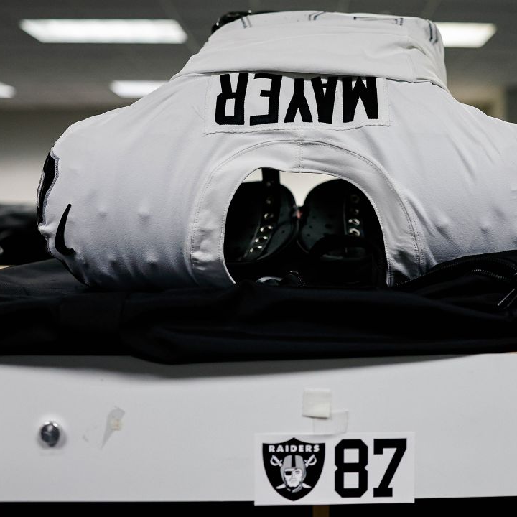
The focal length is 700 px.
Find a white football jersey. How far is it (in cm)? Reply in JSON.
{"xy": [296, 125], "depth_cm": 72.1}
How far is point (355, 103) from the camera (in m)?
0.730
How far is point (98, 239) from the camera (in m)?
0.708
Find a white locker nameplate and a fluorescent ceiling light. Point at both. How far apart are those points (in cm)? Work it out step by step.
White locker nameplate: pixel (367, 396), depth ≈ 64.0 cm
Fluorescent ceiling light: pixel (105, 30), depth ≈ 433.6 cm
Difference in the image plane ≈ 213.2 cm
Depth difference = 433.6 − 64.0 = 369.6 cm
Total distance = √(difference in the image plane² + depth difference²) = √(213.2² + 369.6²) = 426.7 cm
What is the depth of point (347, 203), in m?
0.913
